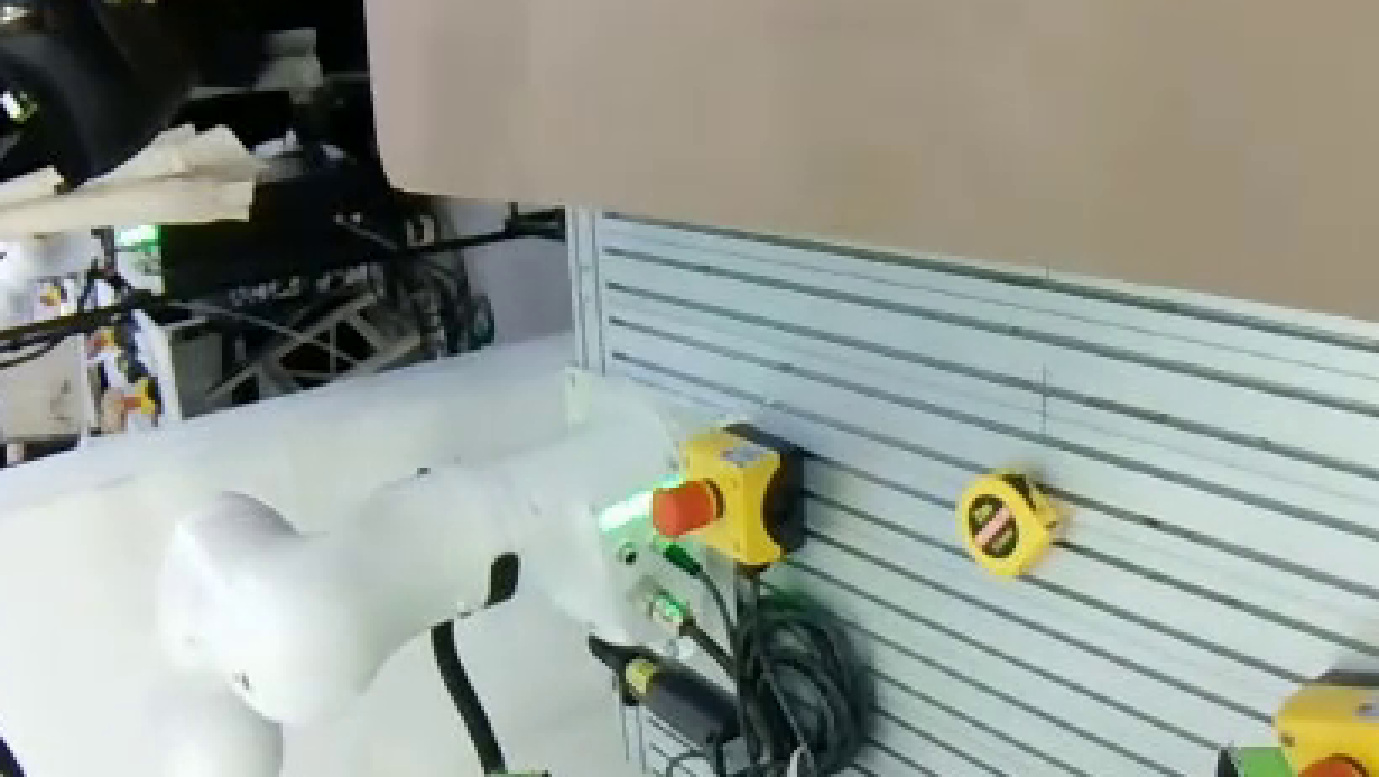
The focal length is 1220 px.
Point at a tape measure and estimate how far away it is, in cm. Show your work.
Position in the image: (1007, 516)
Endpoints: (970, 486), (1041, 557)
Size in the image = √((1041 − 970)² + (557 − 486)²) = 100 px
True size ≈ 6.1 cm
Depth = focal length × true size ÷ size in the image = 1220 × 6.1 ÷ 100 = 74.4 cm
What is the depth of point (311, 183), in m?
2.638
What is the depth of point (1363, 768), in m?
0.515
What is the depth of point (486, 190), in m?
0.834
